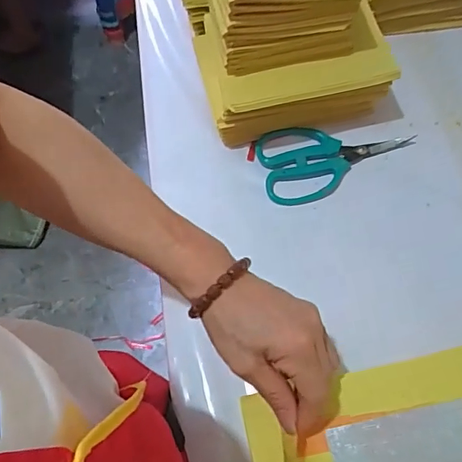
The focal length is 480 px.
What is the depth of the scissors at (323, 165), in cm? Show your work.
Edge pixels: (263, 166), (416, 136)
Physical size across the line of sight ≈ 15.3 cm
Size in pixels = √((416 − 263)² + (166 − 136)²) = 156 px
Distance from the camera = focal length × physical size / size in pixels = 480 × 15.3 / 156 = 47.1 cm
